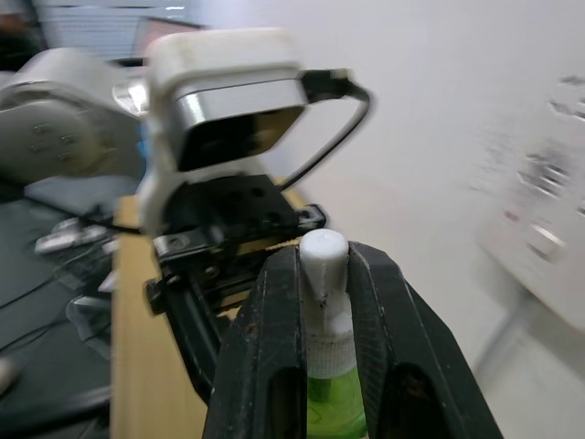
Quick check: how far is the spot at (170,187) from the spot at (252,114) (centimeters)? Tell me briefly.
Somewhere around 7 centimeters.

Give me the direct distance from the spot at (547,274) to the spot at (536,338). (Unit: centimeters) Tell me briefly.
It's about 7 centimeters.

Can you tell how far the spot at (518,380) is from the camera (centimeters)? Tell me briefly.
Maybe 27 centimeters.

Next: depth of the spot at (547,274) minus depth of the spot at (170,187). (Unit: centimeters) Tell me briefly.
Around 6 centimeters deeper.

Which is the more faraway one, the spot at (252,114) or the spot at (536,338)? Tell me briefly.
The spot at (536,338).

